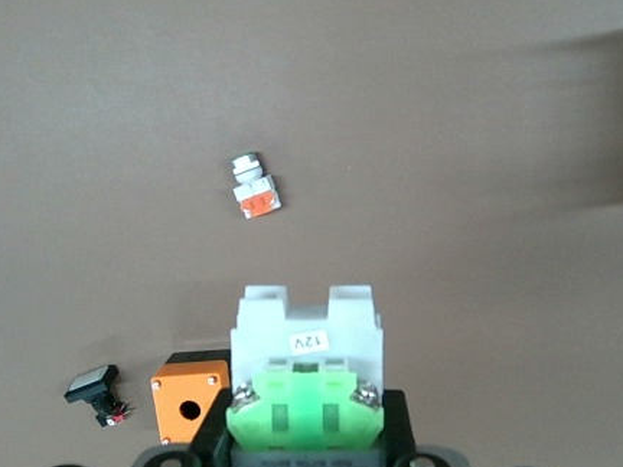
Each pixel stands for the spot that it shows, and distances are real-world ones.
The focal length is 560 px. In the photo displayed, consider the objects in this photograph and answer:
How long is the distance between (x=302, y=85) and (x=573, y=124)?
10.98 inches

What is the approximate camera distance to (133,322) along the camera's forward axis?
2.060ft

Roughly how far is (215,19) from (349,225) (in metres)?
0.248

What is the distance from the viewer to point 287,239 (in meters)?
0.598

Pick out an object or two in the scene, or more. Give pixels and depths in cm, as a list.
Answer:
- green-tabbed red button [306, 375]: 13.3 cm

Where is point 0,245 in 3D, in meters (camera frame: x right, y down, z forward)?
(-0.335, 0.013, 0.622)

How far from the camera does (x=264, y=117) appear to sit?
57.5cm

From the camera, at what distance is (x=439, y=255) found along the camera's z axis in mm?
588

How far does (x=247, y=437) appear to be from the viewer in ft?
0.447

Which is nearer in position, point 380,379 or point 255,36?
point 380,379

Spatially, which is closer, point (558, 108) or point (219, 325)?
point (558, 108)

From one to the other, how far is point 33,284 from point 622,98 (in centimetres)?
65.2

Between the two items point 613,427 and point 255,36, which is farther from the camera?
point 613,427

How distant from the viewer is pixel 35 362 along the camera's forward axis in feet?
2.117

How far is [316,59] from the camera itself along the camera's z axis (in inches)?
22.06

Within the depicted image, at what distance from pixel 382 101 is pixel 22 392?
51.8 cm

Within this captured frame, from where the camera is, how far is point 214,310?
619 millimetres

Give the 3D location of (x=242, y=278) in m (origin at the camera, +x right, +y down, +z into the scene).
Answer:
(-0.073, 0.049, 0.609)
